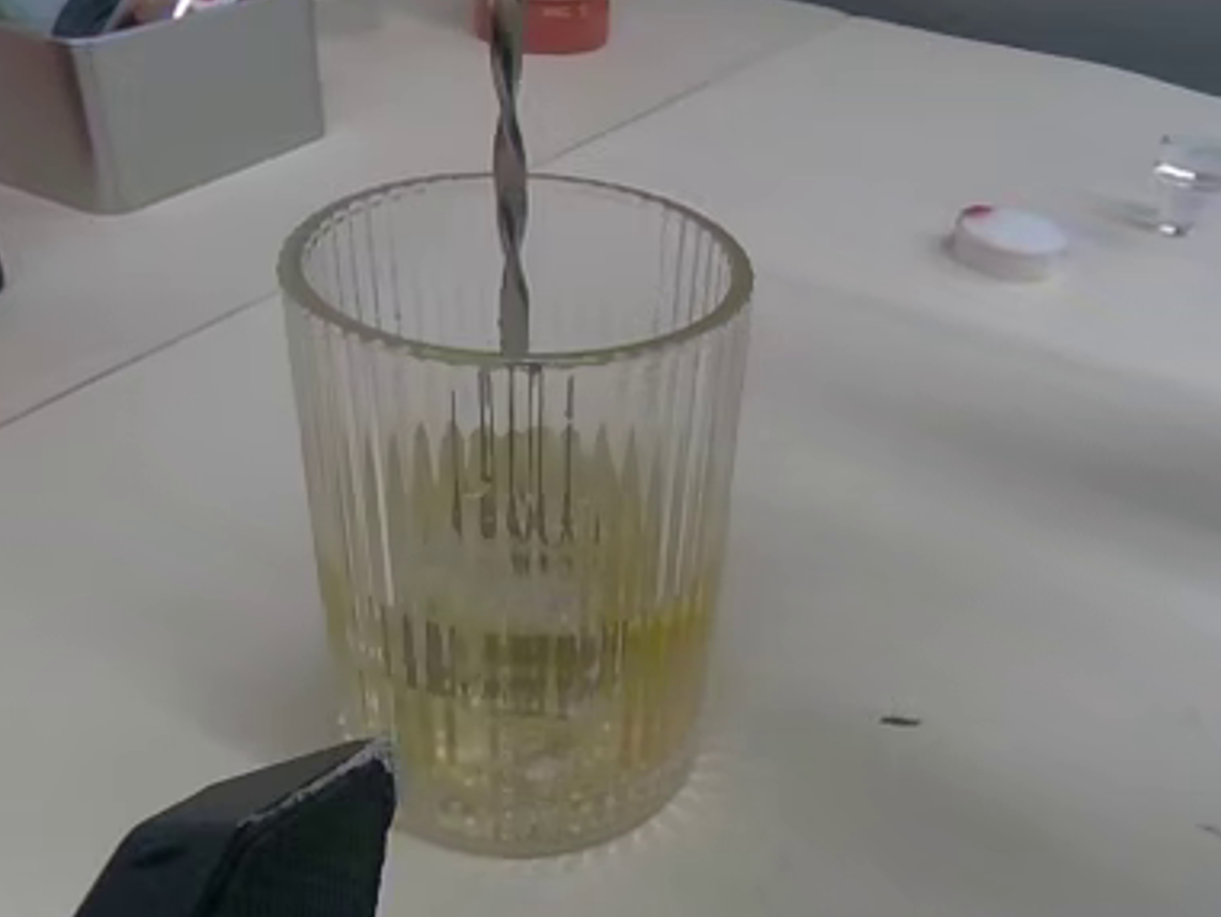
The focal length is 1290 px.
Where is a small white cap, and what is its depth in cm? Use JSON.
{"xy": [1004, 242], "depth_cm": 43.2}
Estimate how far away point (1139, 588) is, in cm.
29.8
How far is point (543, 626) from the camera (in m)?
0.191
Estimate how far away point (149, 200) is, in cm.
41.9
